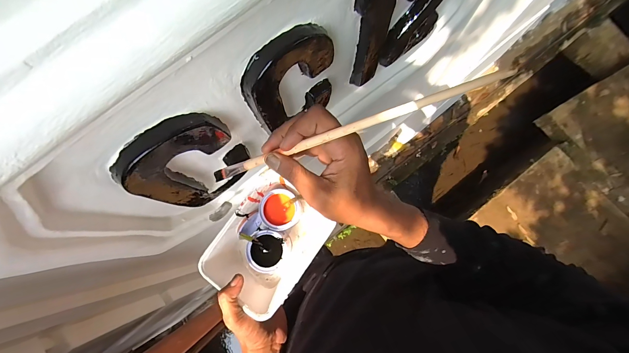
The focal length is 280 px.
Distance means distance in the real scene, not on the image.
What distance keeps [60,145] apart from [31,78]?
4.6cm

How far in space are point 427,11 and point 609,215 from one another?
55.34 inches

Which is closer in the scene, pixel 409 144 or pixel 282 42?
pixel 282 42

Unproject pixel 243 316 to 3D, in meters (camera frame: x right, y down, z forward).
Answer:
(-0.090, 0.178, 0.357)

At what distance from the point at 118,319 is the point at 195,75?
0.63 meters

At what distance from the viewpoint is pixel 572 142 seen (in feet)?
4.17

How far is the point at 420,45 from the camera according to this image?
48.8cm

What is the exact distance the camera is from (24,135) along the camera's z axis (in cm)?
14.9

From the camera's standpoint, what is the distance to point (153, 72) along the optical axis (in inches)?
6.61

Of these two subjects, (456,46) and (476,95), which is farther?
(476,95)

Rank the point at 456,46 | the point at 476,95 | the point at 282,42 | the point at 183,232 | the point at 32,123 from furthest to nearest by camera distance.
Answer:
the point at 476,95
the point at 456,46
the point at 183,232
the point at 282,42
the point at 32,123

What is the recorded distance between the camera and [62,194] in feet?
0.79

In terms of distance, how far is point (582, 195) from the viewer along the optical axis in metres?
1.22

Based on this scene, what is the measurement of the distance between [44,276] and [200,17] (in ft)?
1.98

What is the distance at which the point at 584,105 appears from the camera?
4.337 ft

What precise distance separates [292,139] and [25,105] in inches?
6.76

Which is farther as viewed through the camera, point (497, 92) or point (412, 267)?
point (497, 92)

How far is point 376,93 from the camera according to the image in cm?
51.7

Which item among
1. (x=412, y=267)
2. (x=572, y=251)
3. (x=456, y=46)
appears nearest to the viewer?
(x=412, y=267)

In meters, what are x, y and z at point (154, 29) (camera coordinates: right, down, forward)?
(-0.086, -0.079, 0.151)

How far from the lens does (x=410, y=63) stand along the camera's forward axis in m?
0.52

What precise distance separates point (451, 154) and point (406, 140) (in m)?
0.55

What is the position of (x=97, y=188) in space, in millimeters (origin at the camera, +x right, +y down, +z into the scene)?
(-206, 11, 267)
